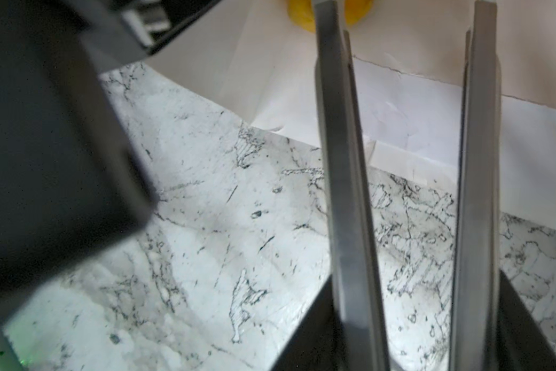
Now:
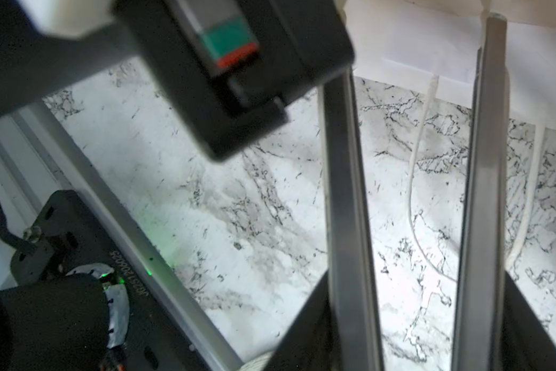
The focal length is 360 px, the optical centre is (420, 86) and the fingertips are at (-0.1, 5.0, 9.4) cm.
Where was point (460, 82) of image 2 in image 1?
[398, 148]
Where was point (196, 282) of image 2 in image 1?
out of view
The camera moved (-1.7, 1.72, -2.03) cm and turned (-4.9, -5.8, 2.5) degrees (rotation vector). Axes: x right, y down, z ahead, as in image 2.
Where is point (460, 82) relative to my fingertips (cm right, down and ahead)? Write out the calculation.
Same point in image 1: (398, 148)
Lens distortion: small, but non-square pixels can throw off triangulation
Depth by eye: about 22.1 cm
Right of the camera = (x - centre x) * depth / focal length = (460 - 420) * 22.1 / 360 = 2.5 cm
Down from the camera = (y - centre y) * depth / focal length = (82 - 86) * 22.1 / 360 = -0.2 cm
Offset = (right, down, depth) - fingertips = (2.5, -0.2, 22.1) - (-0.1, 5.0, 9.4) = (2.6, -5.2, 12.7) cm
Between the fingers? no
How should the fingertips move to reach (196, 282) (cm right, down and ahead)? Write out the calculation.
Same point in image 1: out of view, so can't triangulate
Depth by eye: about 24.3 cm
Right of the camera: about -15.1 cm
Down from the camera: about 12.4 cm
Offset = (right, down, depth) - fingertips = (-15.1, 12.4, 24.3) - (-0.1, 5.0, 9.4) = (-15.0, 7.4, 14.9) cm
Between the fingers? no
